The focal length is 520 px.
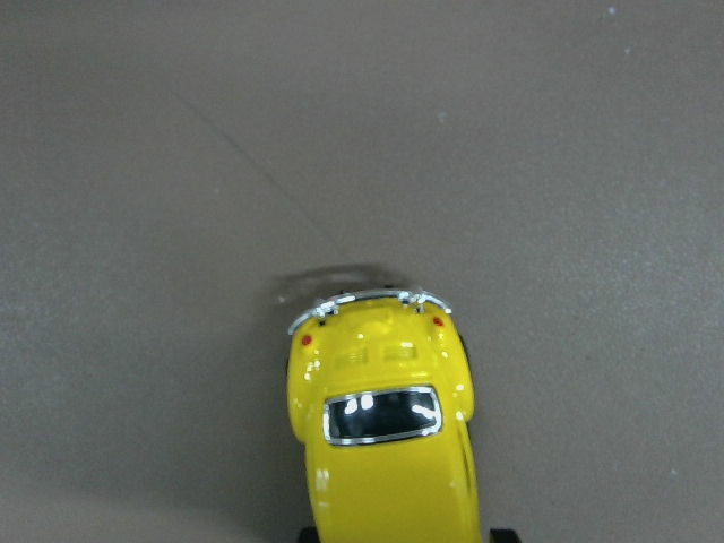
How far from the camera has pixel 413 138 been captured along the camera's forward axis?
0.436ft

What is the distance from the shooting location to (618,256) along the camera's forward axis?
142 mm

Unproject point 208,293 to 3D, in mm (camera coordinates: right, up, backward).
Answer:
(-41, -6, -141)

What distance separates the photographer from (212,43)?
126mm

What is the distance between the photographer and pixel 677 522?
16.2cm

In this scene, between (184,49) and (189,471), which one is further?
(189,471)

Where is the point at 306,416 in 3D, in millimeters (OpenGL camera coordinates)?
(-13, -35, -126)

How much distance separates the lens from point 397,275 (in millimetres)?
141

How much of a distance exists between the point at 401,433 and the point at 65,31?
4.85 inches

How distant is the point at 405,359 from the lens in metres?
0.123

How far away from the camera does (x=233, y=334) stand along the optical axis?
0.472 feet

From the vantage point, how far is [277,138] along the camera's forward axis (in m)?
0.132

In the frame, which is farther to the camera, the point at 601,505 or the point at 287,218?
the point at 601,505

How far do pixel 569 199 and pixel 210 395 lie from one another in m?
0.112

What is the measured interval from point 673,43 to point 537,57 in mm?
34

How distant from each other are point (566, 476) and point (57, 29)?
0.182 m

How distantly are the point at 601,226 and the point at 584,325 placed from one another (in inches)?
1.09

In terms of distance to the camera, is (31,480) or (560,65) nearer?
(560,65)

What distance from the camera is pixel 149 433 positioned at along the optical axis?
0.150 meters

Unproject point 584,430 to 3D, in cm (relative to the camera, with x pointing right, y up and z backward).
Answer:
(6.6, -4.7, -15.4)

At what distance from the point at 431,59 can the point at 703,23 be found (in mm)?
68
